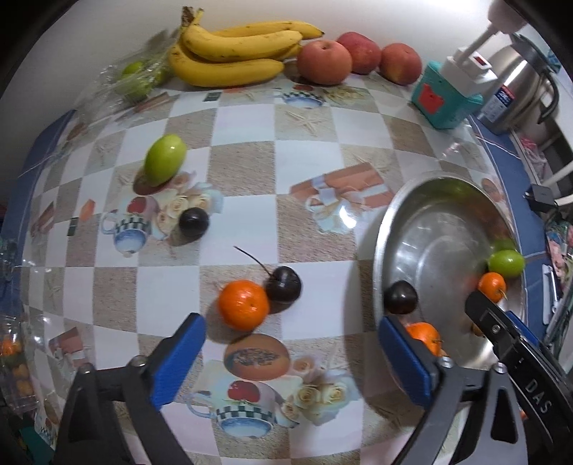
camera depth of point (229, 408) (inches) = 5.8
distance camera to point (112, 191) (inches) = 7.3
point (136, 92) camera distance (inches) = 7.8
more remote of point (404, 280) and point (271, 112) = point (271, 112)
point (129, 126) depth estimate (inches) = 8.1
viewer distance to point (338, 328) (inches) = 6.7
